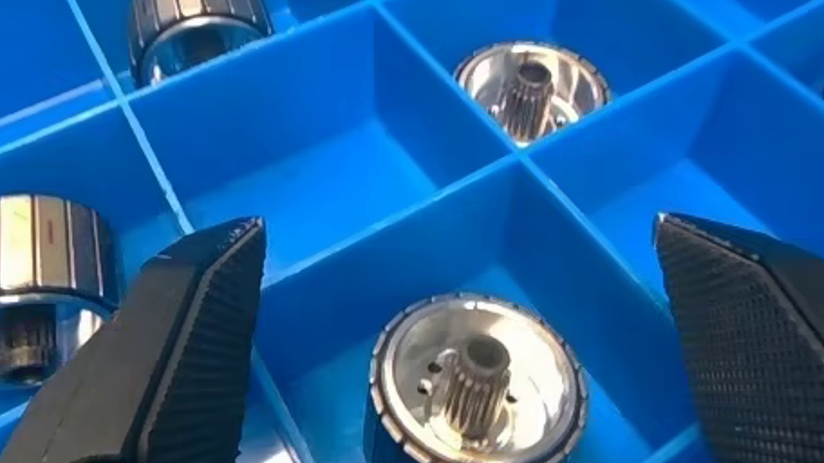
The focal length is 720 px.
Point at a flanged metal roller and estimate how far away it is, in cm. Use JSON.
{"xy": [479, 400], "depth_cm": 10.4}
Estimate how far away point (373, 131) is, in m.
0.176
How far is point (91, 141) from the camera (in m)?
0.134
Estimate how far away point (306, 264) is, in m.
0.113
